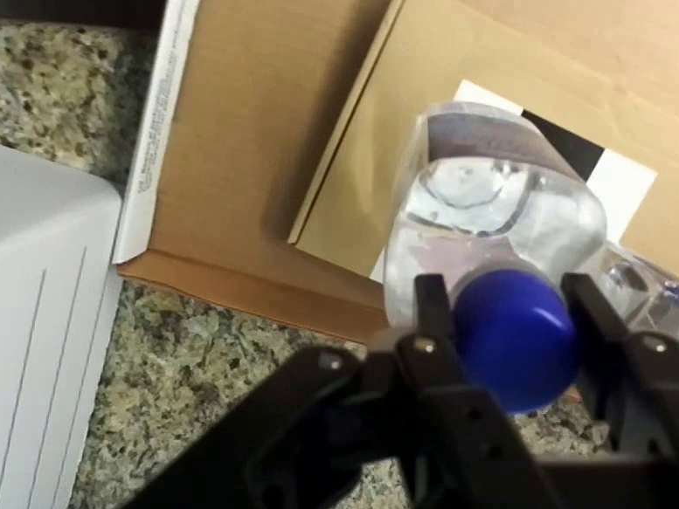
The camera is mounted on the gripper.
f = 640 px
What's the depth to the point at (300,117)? 38.4 cm
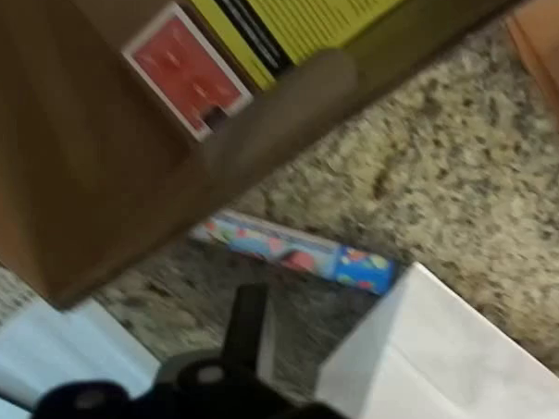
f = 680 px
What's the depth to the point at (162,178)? 52.9 cm
